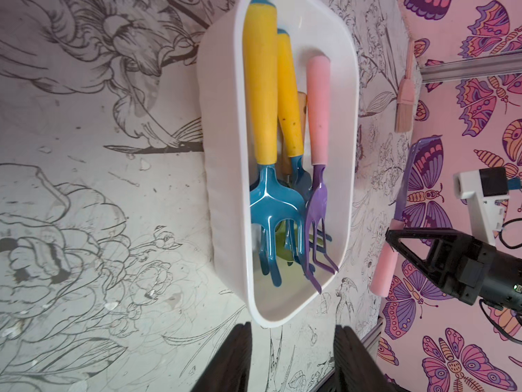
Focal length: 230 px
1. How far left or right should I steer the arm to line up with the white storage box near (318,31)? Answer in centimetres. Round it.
2 centimetres right
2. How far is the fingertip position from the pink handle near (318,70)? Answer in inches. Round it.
9 inches
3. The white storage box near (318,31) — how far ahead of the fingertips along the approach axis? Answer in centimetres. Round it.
19 centimetres
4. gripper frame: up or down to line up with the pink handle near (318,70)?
up
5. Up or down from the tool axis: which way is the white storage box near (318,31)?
up
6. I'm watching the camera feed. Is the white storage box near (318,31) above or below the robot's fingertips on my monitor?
above
